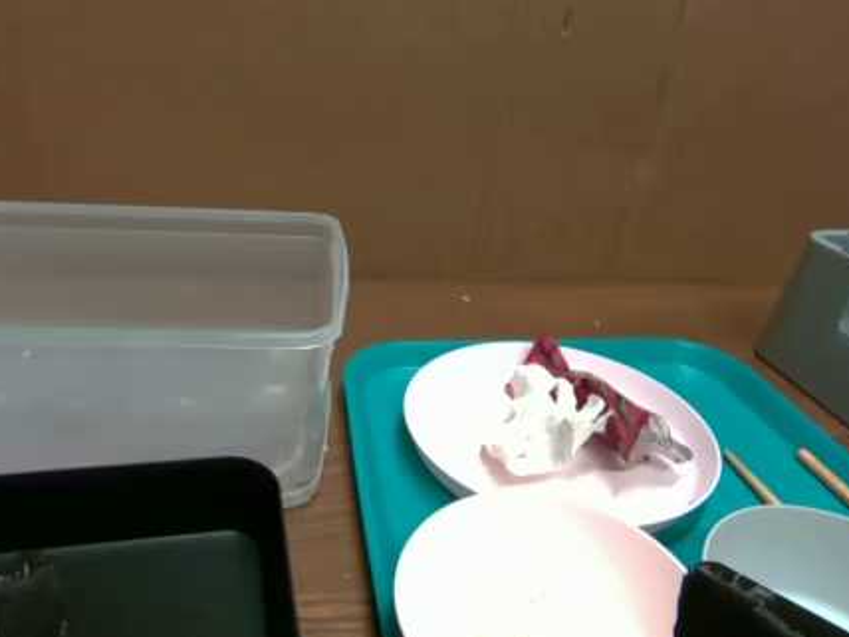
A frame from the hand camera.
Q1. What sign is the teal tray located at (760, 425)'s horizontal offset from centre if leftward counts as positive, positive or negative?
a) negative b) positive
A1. a

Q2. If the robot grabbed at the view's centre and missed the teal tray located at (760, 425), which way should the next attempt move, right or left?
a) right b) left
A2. a

